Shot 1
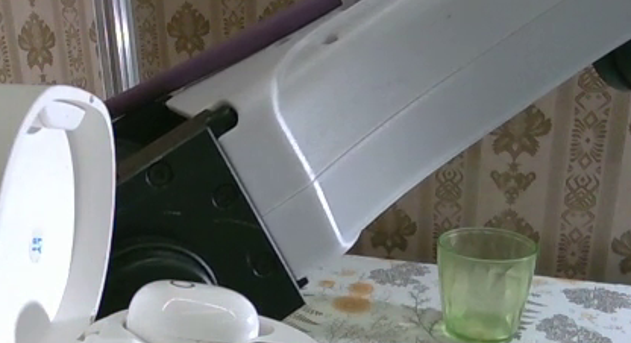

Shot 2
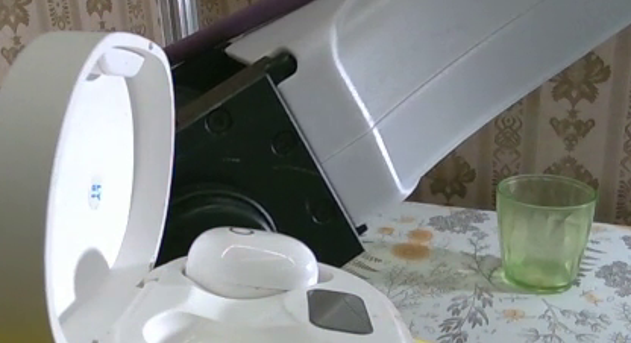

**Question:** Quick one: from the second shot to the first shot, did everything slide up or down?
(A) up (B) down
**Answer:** B

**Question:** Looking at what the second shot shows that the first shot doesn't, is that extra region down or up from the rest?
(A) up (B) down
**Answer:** B

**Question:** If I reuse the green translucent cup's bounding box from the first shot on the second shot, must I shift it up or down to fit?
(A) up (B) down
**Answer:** A

